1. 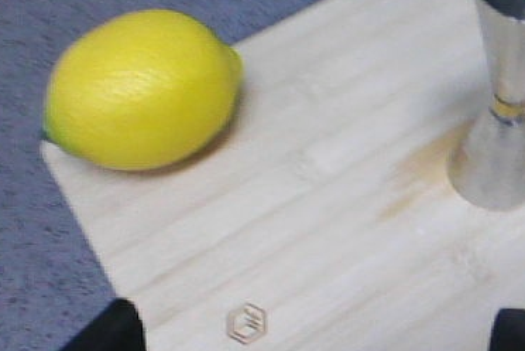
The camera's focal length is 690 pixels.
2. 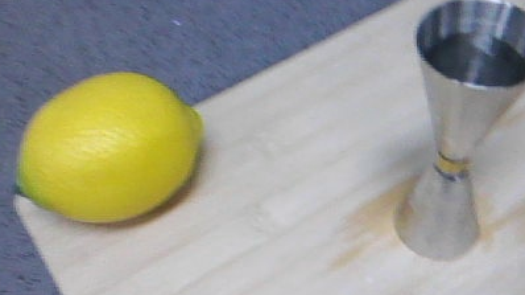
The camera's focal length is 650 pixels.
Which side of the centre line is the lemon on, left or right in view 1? left
